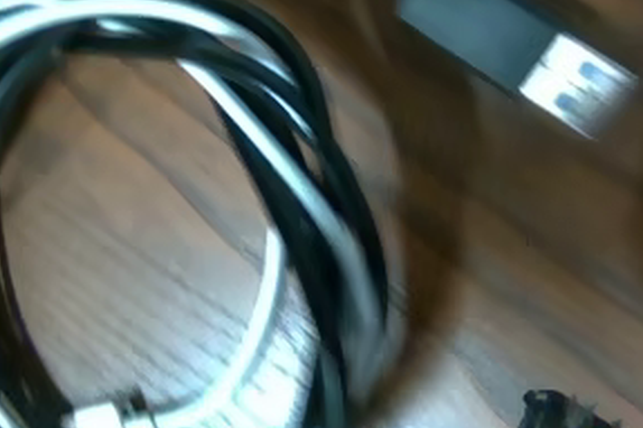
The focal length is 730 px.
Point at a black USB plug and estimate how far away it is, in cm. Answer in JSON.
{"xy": [487, 28], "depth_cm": 12.0}
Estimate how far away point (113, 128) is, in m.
0.168
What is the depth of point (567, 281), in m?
0.126
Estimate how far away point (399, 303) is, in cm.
14.0
